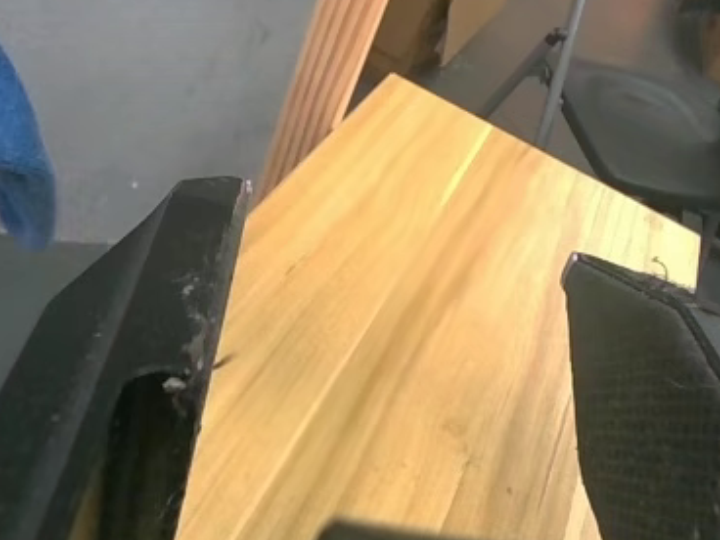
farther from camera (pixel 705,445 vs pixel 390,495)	Pixel 390,495
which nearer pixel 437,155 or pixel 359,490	Pixel 359,490
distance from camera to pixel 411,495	41 cm
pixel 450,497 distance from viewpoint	41 cm
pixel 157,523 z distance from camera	7 cm
